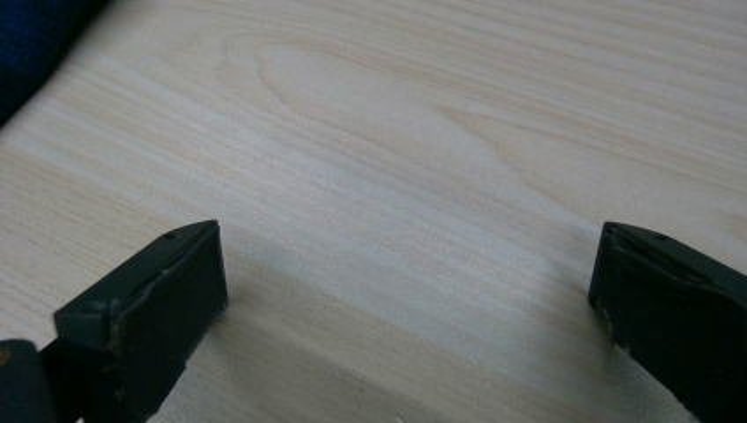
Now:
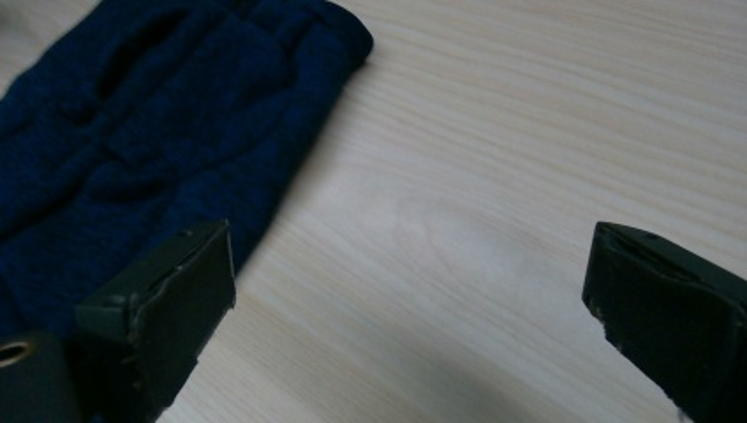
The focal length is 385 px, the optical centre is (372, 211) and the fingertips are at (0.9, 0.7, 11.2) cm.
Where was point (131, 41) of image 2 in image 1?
out of view
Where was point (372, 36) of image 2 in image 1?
out of view
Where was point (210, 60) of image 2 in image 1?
out of view
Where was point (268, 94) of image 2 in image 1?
out of view
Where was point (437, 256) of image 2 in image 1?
[268, 86]
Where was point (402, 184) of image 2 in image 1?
[231, 21]
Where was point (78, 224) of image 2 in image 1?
out of view
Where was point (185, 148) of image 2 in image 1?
out of view
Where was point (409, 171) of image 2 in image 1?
[241, 9]
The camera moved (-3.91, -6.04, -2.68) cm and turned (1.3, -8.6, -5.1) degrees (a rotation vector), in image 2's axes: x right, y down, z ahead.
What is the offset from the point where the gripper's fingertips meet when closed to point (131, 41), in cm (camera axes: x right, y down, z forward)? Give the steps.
In image 1: out of view, so can't triangulate
Depth: about 23.1 cm
Right of the camera: about -14.7 cm
Down from the camera: about -10.3 cm
From the fingertips = (right, down, depth) - fingertips = (-14.7, -10.3, 23.1) - (0.9, 0.7, 11.2) = (-15.6, -11.0, 11.9) cm
Would the fingertips close on that exact spot? no
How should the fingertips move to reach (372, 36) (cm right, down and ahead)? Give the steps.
In image 1: out of view, so can't triangulate
Depth: about 22.2 cm
Right of the camera = (x - centre x) * depth / focal length = (372 - 372) * 22.2 / 385 = 0.0 cm
Down from the camera = (y - centre y) * depth / focal length = (36 - 211) * 22.2 / 385 = -10.1 cm
From the fingertips = (right, down, depth) - fingertips = (0.0, -10.1, 22.2) - (0.9, 0.7, 11.2) = (-0.9, -10.8, 11.0) cm
Would the fingertips close on that exact spot? no
